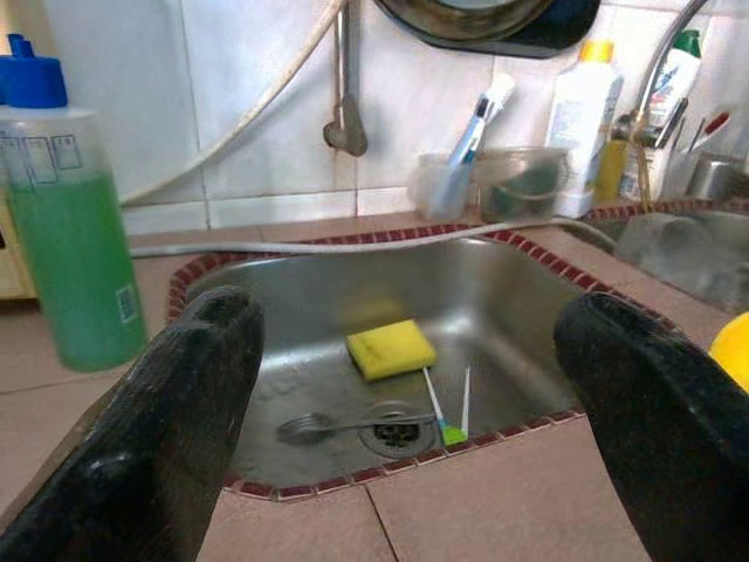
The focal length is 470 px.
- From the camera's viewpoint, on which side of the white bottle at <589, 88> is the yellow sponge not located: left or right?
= right
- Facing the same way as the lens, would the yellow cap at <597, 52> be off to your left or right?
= right
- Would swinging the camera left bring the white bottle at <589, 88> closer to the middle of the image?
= no
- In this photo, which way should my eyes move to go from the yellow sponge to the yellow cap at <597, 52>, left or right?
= right
